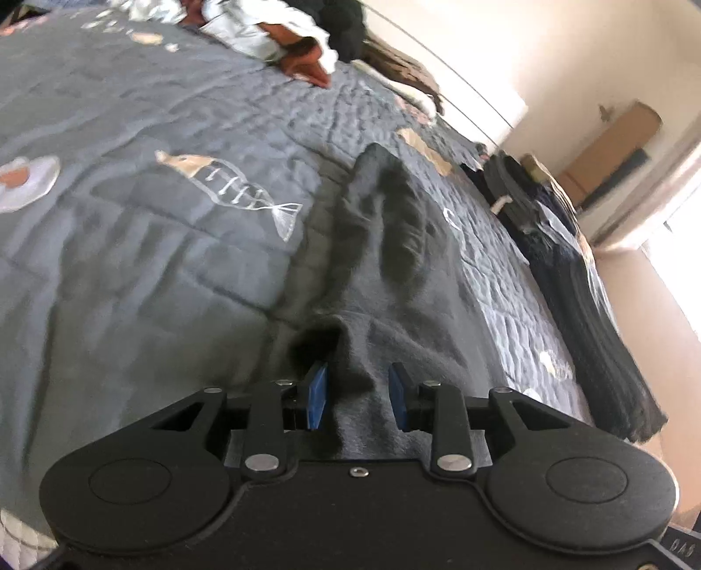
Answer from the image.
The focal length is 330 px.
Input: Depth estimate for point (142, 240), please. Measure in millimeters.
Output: approx. 156 mm
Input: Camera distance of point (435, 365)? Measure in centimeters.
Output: approx. 18.3 cm
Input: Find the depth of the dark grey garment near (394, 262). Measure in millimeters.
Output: approx. 278 mm
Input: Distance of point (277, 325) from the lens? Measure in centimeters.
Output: approx. 19.4 cm
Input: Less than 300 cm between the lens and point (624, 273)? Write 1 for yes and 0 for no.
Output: 1
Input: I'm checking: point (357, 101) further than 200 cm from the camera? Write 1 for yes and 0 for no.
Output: 0
